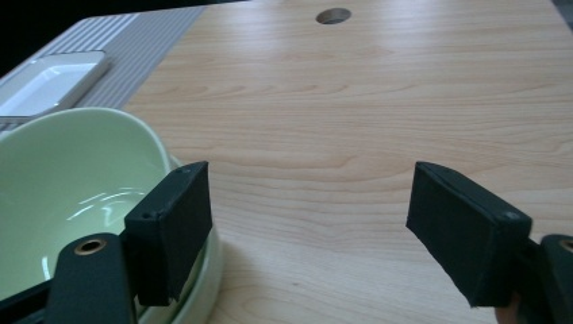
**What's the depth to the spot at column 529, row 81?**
approx. 26.4 cm

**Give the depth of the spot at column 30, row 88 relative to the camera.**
approx. 44.7 cm

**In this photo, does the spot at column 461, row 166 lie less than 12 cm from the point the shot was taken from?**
no

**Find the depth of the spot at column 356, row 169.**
approx. 23.9 cm

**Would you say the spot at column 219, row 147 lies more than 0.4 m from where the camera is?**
no

